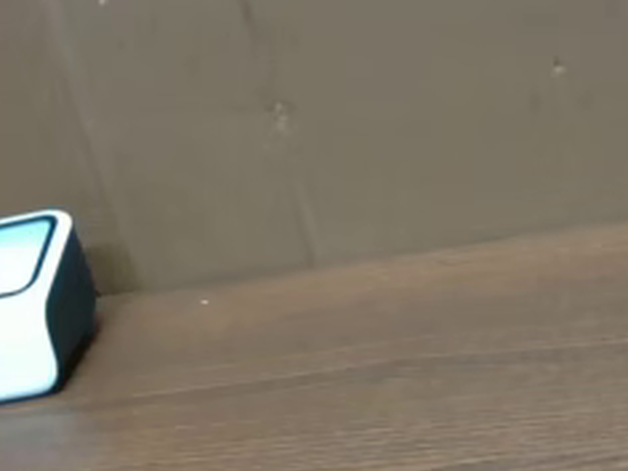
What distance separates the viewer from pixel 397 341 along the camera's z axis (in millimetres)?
519

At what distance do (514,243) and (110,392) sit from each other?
0.965 ft

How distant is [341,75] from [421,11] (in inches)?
2.70

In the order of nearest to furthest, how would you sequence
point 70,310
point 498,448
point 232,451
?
point 498,448
point 232,451
point 70,310

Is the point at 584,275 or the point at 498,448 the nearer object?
the point at 498,448

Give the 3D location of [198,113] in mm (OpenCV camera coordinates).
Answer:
(-82, -87, 631)

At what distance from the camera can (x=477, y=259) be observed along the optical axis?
60.1 cm

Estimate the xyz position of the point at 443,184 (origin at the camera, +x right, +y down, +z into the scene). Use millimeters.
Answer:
(92, -35, 615)

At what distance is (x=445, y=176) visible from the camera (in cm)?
61.3

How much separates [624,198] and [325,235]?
21.4 cm

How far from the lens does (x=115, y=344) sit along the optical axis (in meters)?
0.61

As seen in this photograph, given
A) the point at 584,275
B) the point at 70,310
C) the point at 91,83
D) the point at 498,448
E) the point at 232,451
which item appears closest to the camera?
the point at 498,448

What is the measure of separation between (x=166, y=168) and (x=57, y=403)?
7.66 inches

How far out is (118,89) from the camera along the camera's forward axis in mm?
636

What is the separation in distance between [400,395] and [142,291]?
0.30 meters

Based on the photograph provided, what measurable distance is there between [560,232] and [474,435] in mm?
234

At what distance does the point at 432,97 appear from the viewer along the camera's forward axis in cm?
59.2

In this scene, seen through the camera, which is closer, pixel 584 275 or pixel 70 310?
pixel 584 275

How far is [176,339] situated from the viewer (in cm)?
59.9

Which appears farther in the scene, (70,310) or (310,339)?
(70,310)

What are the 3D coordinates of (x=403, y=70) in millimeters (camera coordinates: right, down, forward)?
(61, -110, 589)

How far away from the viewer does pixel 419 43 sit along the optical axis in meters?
0.58

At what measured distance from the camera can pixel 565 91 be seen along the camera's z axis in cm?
57.3
